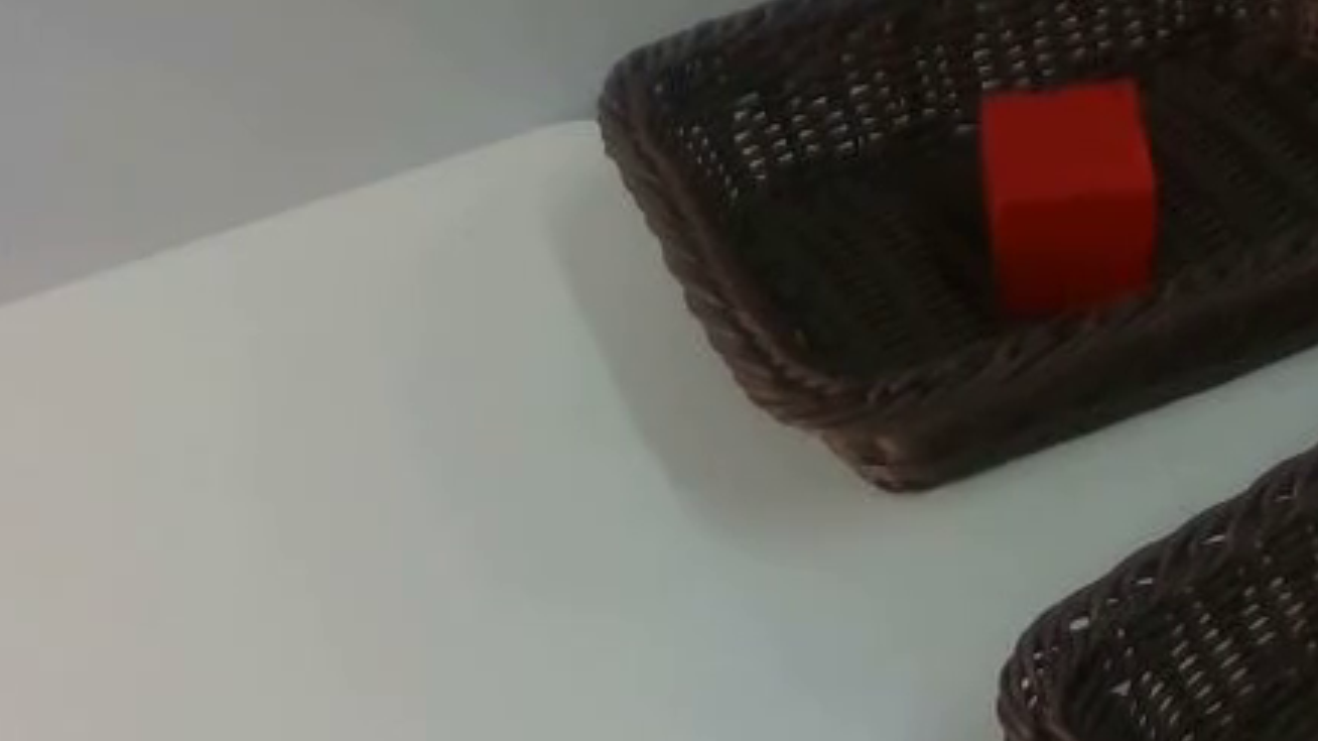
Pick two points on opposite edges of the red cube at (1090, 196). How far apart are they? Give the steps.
Actual size ≈ 5.1 cm
Opposite edges: (987, 208), (1155, 189)
Size in the image = √((1155 - 987)² + (208 - 189)²) = 169 px
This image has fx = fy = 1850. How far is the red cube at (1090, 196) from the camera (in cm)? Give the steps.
Depth = focal length × actual size / size in the image = 1850 × 5.1 / 169 = 55.8 cm
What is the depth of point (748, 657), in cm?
53.9
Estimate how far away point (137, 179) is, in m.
0.646
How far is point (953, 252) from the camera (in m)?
0.620
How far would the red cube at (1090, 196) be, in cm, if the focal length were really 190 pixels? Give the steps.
Depth = focal length × actual size / size in the image = 190 × 5.1 / 169 = 5.7 cm
